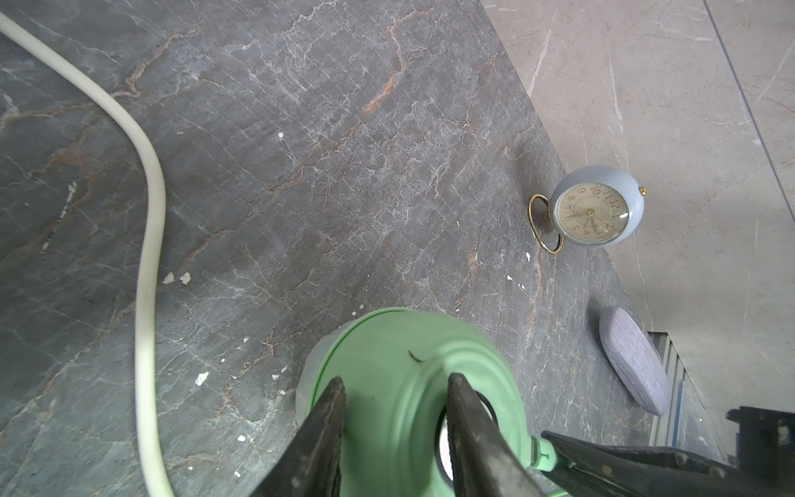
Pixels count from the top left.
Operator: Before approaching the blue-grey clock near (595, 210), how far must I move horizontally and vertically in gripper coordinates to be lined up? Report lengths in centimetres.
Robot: 21.8 centimetres right; 2.5 centimetres down
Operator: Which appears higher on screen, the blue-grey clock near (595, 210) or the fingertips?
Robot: the blue-grey clock near (595, 210)
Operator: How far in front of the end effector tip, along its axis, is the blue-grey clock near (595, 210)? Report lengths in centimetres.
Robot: 22.2 centimetres
